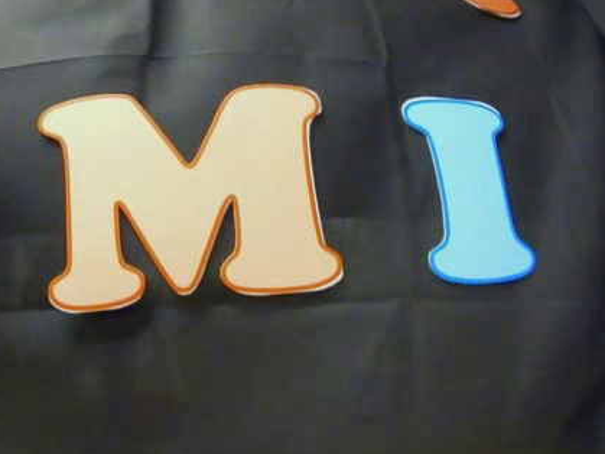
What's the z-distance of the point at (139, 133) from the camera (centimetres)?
Its depth is about 56.2 centimetres.

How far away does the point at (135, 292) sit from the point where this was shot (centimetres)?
The depth is 52.3 centimetres.

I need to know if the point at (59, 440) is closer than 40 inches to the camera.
yes

